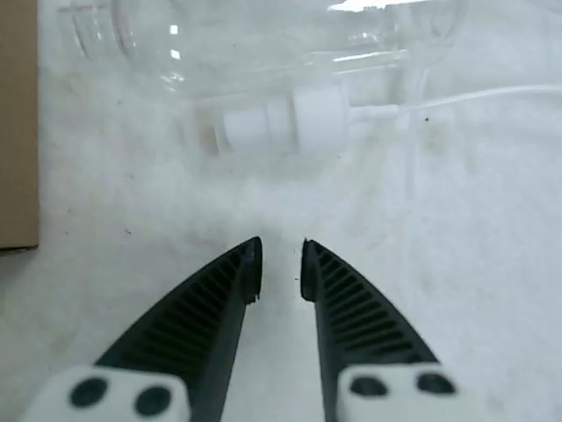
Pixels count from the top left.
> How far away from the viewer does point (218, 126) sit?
14.2 cm.
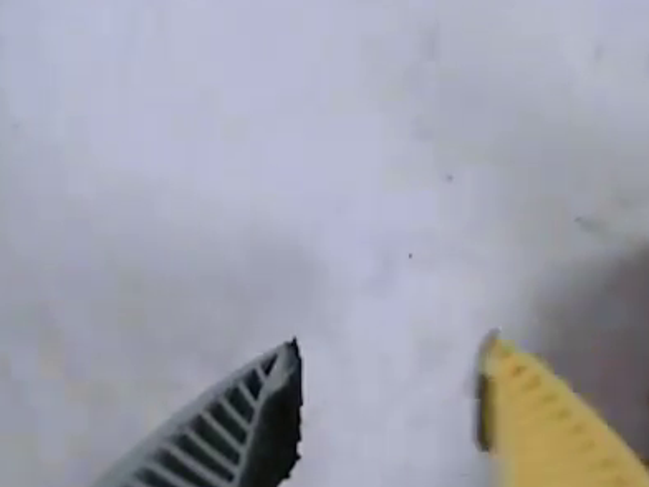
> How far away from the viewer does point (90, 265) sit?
18.0 cm.
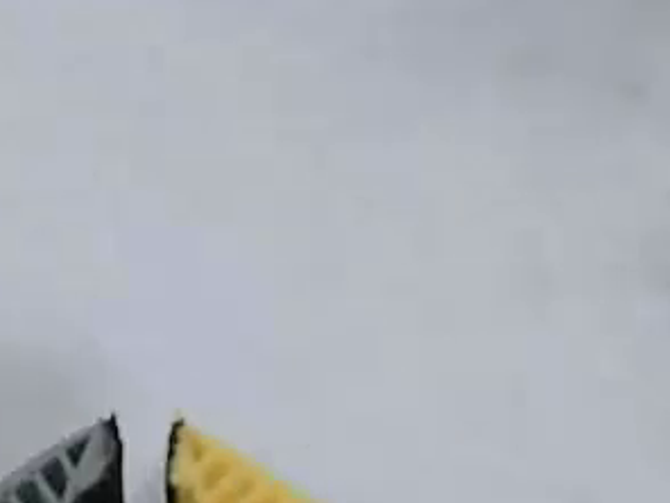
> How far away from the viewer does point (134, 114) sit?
13.9 cm.
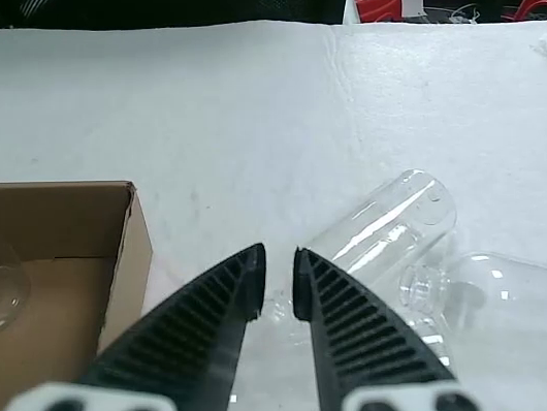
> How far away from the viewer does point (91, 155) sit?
30.1 cm.
